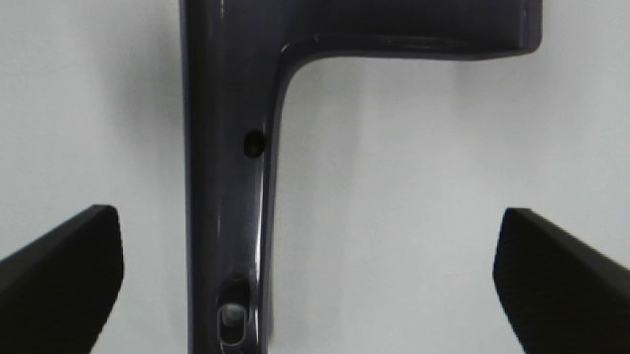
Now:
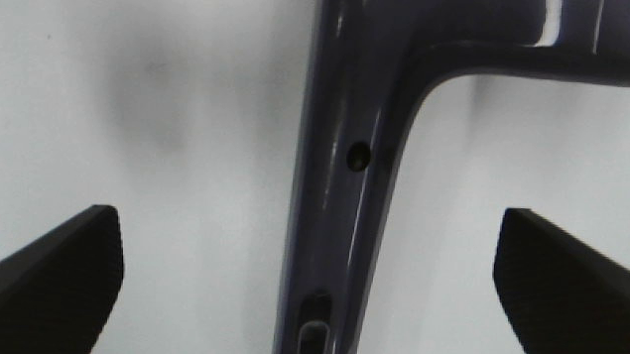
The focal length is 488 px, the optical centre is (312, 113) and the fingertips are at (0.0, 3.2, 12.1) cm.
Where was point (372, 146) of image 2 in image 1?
[264, 133]
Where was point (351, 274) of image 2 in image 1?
[261, 257]
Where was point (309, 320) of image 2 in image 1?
[223, 304]
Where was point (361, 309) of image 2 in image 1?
[268, 291]
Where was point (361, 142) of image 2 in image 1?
[255, 130]
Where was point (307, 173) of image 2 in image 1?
[192, 162]
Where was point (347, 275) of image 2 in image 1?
[258, 258]
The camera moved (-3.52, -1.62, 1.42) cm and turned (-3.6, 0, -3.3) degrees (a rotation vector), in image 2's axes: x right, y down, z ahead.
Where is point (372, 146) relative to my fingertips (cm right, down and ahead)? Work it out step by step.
Match in image 1: (264, 133)
Lens distortion: small
Without the rotation = (264, 133) rotated by (3.6, 0, 3.3) degrees = (264, 100)
Shift in x = 264 − 372 = -108 px
Pixels from centre = 264 − 312 = -48 px
Depth = (focal length × move right − pixels from centre × move ahead) ÷ shift = (488 × (-3.52) − (-48) × 1.42) ÷ (-108) = (-1717.76 − (-68.16)) ÷ (-108) = -1649.6 ÷ (-108) = 15.3 cm
Right of the camera = (x − centre x) × depth ÷ focal length = (372 − 312) × 15.3 ÷ 488 = 1.9 cm
Down from the camera = (y − centre y) × depth ÷ focal length = (146 − 113) × 15.3 ÷ 488 = 1.0 cm
From the fingertips = (right, down, depth) − fingertips = (1.9, 1.0, 15.3) − (0.0, 3.2, 12.1) = (1.9, -2.2, 3.2) cm
Between the fingers? no
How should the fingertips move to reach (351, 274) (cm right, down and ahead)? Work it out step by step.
Match in image 1: (261, 257)
Lens distortion: small
Without the rotation = (261, 257) rotated by (3.6, 0, 3.3) degrees = (255, 221)
Shift in x = 255 − 351 = -96 px
Pixels from centre = 255 − 312 = -57 px
Depth = (focal length × move right − pixels from centre × move ahead) ÷ shift = (488 × (-3.52) − (-57) × 1.42) ÷ (-96) = (-1717.76 − (-80.94)) ÷ (-96) = -1636.82 ÷ (-96) = 17.1 cm
Right of the camera = (x − centre x) × depth ÷ focal length = (351 − 312) × 17.1 ÷ 488 = 1.4 cm
Down from the camera = (y − centre y) × depth ÷ focal length = (274 − 113) × 17.1 ÷ 488 = 5.6 cm
From the fingertips = (right, down, depth) − fingertips = (1.4, 5.6, 17.1) − (0.0, 3.2, 12.1) = (1.4, 2.4, 5.0) cm
Between the fingers? no
